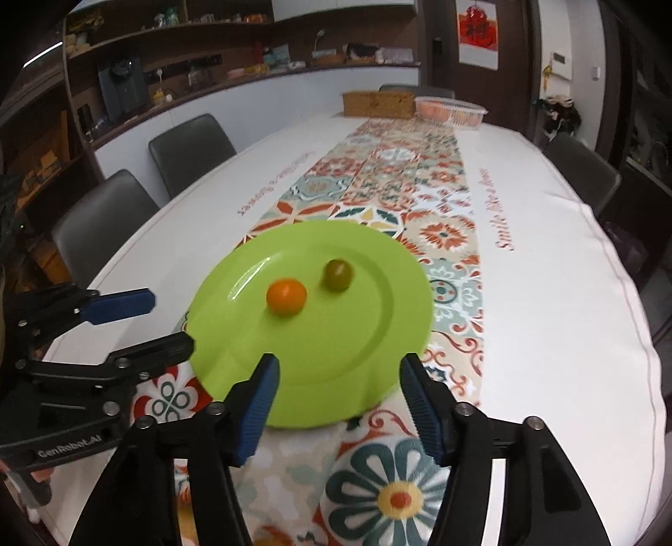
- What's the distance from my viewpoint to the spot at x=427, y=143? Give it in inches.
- 21.2 in.
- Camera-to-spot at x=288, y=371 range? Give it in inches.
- 7.4 in.
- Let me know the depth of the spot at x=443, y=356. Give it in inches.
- 7.4 in.
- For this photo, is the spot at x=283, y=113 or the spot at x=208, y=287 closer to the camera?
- The spot at x=208, y=287.
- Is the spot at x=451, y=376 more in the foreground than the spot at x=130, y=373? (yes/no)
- No.
